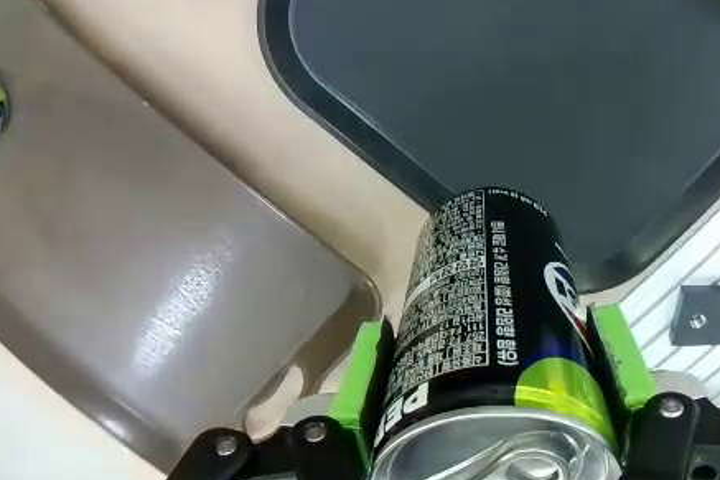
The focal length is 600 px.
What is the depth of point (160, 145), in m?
0.32
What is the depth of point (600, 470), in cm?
9.9
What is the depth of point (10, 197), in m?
0.32
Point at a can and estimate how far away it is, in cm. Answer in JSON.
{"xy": [495, 446], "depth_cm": 10.2}
